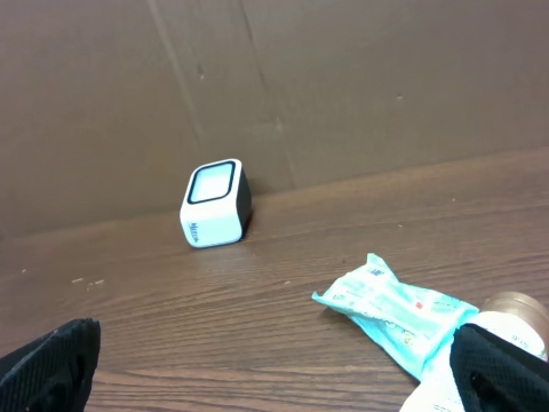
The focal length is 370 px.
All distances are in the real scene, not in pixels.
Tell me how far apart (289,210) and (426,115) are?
25.0 cm

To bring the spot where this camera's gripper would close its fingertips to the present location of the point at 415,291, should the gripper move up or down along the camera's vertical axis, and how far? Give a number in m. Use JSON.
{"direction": "down", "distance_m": 0.039}

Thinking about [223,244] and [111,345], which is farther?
[223,244]

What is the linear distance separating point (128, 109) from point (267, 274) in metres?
0.424

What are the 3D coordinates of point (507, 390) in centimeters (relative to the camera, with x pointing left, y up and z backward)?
(-4.6, -3.6, -7.2)

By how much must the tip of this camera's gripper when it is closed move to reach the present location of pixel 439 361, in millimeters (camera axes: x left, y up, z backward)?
(-111, -70, -153)

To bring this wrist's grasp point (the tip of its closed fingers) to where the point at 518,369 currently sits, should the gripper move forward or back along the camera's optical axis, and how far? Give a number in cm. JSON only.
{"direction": "back", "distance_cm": 2.6}

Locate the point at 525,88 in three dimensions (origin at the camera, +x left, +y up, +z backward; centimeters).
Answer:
(-34.7, 16.2, -50.6)

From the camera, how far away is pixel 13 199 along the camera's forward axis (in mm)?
870

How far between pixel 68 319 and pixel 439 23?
0.632 m

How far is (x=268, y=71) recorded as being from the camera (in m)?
0.577

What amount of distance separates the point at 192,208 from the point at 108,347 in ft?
0.691

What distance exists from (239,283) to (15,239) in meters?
0.696

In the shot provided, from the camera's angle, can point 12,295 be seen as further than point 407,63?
Yes

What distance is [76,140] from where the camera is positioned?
2.413ft

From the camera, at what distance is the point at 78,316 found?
0.487 metres

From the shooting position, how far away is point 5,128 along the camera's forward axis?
76.8 centimetres

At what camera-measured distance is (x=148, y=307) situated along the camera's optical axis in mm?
459

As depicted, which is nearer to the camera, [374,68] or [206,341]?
[206,341]

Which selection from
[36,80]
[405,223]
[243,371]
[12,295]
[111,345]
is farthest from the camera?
[36,80]

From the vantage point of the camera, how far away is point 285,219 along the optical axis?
1.840 ft

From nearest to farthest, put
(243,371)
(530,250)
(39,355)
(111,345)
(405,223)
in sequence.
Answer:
(39,355), (243,371), (530,250), (111,345), (405,223)

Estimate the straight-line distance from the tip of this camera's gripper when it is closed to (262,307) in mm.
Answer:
311

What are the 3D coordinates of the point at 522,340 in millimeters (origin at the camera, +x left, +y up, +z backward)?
(-156, -85, -231)

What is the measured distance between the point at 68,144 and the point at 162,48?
12.11 inches

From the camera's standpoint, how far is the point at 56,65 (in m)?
0.662

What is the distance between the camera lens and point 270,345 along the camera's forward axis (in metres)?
0.345
